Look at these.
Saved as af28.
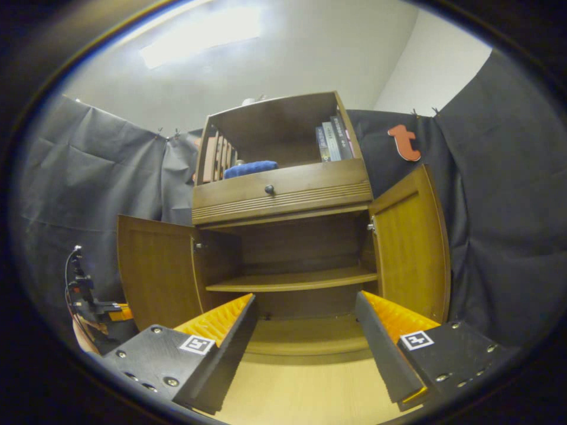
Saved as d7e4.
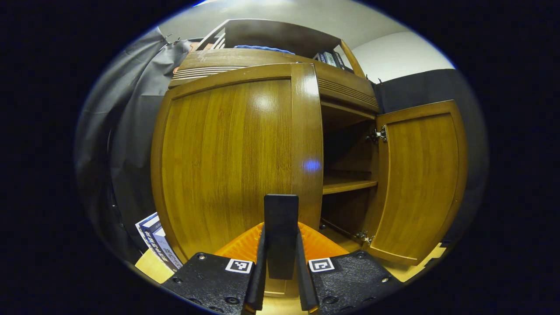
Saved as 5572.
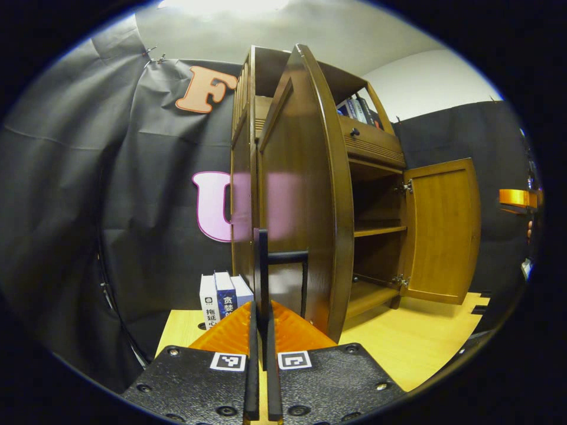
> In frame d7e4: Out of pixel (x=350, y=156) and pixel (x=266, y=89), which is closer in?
Out of pixel (x=350, y=156) and pixel (x=266, y=89), closest to the camera is pixel (x=266, y=89).
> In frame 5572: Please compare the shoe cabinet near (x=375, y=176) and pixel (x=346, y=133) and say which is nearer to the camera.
From the camera's viewpoint, the closer of the shoe cabinet near (x=375, y=176) and pixel (x=346, y=133) is pixel (x=346, y=133).
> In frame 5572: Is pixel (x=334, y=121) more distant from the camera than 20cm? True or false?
False
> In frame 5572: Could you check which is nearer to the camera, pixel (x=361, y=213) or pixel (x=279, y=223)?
Comparing how far pixel (x=361, y=213) and pixel (x=279, y=223) are from the camera, the nearer is pixel (x=279, y=223).
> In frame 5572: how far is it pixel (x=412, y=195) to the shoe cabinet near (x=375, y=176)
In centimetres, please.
Measured in 3D, the distance from pixel (x=412, y=195) to the shoe cabinet near (x=375, y=176) is 16.4cm.
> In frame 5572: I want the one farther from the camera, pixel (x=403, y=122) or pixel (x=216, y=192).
Given pixel (x=403, y=122) and pixel (x=216, y=192), the farther one from the lens is pixel (x=403, y=122).
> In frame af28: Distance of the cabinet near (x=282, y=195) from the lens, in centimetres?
The distance from the camera to the cabinet near (x=282, y=195) is 51.5cm.
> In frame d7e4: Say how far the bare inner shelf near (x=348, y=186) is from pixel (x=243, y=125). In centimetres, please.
Taking depth into account, the bare inner shelf near (x=348, y=186) and pixel (x=243, y=125) are 28.4cm apart.
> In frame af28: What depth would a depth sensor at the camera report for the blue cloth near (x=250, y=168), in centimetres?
The camera is separated from the blue cloth near (x=250, y=168) by 58.1cm.
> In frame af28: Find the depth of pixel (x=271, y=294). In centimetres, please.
In camera coordinates, pixel (x=271, y=294) has a depth of 86.3cm.
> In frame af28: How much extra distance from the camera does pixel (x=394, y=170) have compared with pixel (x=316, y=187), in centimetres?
The offset in depth of pixel (x=394, y=170) relative to pixel (x=316, y=187) is 35.4cm.
